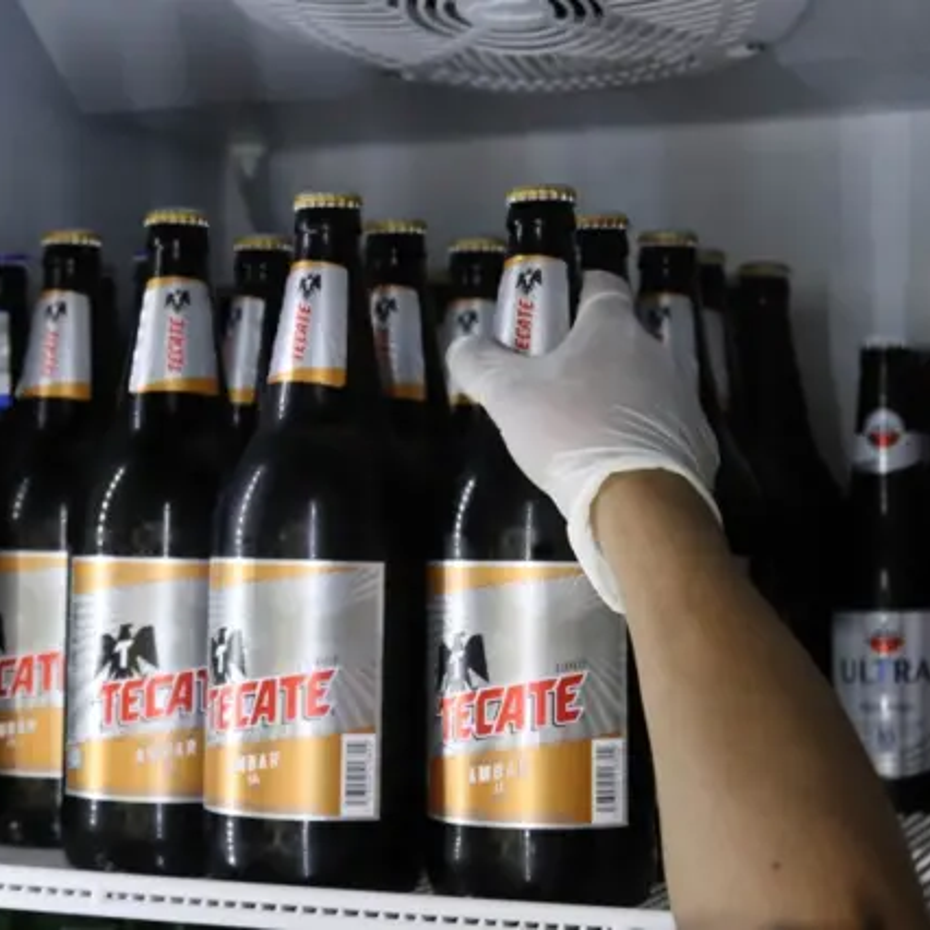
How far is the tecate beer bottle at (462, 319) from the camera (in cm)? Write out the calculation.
Edge pixels: (480, 236), (451, 436)
Physical size ≈ 14.6 cm
Apparent size = √((480 − 451)² + (436 − 236)²) = 202 px
Focal length ≈ 1680 px
Depth = focal length × physical size / apparent size = 1680 × 14.6 / 202 = 121.4 cm
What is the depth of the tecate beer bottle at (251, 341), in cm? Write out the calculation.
Edge pixels: (265, 234), (236, 449)
Physical size ≈ 15.6 cm
Apparent size = √((265 − 236)² + (449 − 234)²) = 217 px
Depth = focal length × physical size / apparent size = 1680 × 15.6 / 217 = 120.8 cm
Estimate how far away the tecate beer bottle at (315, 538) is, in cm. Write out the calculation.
Edge pixels: (319, 193), (310, 883)
Physical size ≈ 39.7 cm
Apparent size = √((319 − 310)² + (883 − 193)²) = 690 px
Depth = focal length × physical size / apparent size = 1680 × 39.7 / 690 = 96.7 cm
